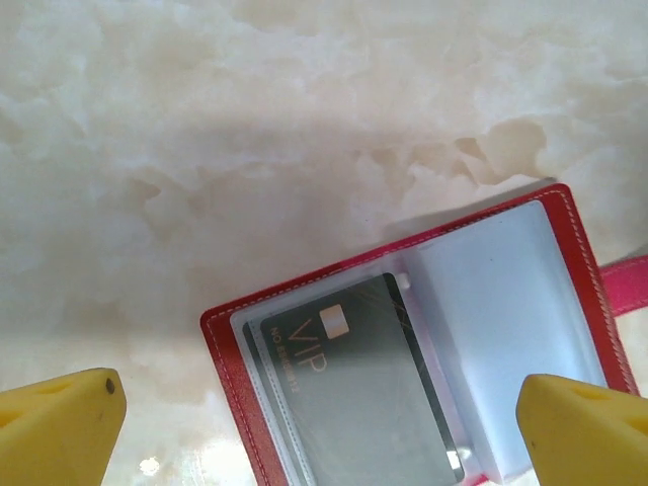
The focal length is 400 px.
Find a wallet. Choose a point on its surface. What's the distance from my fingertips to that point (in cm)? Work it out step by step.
Where the fingertips would meet: at (320, 391), depth: about 9.4 cm
Wallet: at (377, 369), depth: about 14.8 cm
Forward = object depth - fingertip depth = 14.8 - 9.4 = 5.4 cm
Right of the fingertips: about 2.1 cm
Down from the fingertips: about 1.1 cm
Distance = sqrt(forward^2 + right^2 + down^2) = sqrt(5.4^2 + 2.1^2 + 1.1^2) = 5.9 cm
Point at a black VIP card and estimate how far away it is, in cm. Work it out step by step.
Position in the image: (368, 424)
Edge pixels: (281, 428), (429, 375)
Size in the image = sqrt((429 - 281)^2 + (428 - 375)^2) = 157 px
Real size: about 5.9 cm
Depth = focal length * real size / size in the image = 400 * 5.9 / 157 = 15.0 cm
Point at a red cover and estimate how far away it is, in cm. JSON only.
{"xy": [557, 199], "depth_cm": 16.3}
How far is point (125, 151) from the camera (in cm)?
15.4
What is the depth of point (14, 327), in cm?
14.9
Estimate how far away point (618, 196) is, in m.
0.170
